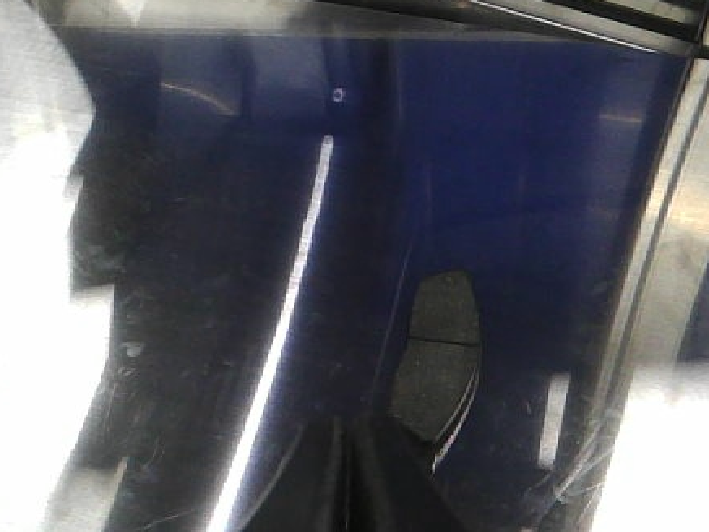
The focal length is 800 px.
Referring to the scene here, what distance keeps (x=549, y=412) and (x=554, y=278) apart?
0.086m

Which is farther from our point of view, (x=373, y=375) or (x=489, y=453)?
(x=373, y=375)

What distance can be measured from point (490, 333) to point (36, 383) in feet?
0.700

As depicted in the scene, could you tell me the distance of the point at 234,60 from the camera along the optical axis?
1.858 ft

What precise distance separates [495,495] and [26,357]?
22.2 cm

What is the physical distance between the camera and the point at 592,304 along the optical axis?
1.327 feet

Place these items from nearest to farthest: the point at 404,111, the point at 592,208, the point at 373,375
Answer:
the point at 373,375, the point at 592,208, the point at 404,111

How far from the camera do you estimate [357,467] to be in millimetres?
100

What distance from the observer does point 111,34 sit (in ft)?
1.936

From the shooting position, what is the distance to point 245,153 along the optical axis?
491 millimetres

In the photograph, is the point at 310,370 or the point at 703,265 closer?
the point at 310,370

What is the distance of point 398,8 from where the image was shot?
626 millimetres

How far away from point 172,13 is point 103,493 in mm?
407

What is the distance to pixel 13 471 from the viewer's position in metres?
0.333

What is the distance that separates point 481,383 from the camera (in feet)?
1.207

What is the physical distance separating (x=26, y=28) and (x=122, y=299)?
29.9 centimetres

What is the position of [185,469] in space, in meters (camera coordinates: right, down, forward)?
(-0.071, 0.085, 0.335)

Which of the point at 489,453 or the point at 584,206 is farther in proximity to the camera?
the point at 584,206

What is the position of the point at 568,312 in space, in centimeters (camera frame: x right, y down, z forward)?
(10.6, 2.3, 40.1)

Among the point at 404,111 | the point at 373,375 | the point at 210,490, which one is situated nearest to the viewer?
the point at 210,490

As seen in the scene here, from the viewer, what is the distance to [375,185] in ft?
1.546

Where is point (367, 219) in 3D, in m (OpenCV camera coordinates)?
(0.007, -0.026, 0.449)

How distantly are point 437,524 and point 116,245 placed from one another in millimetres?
373
